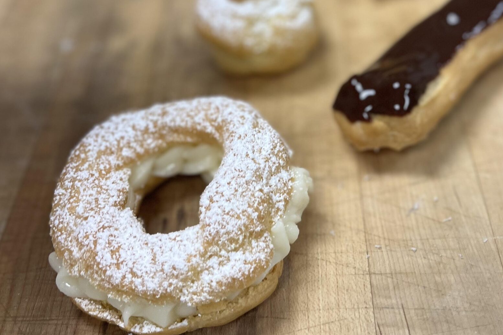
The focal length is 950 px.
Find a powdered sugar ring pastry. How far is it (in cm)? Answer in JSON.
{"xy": [192, 253], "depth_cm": 32.6}
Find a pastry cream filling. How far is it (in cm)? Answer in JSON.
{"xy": [136, 191], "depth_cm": 36.9}
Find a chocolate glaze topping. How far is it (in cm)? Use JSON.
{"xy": [422, 54], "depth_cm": 39.3}
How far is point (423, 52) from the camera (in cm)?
39.4
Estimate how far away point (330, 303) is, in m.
0.337
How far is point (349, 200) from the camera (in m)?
0.371
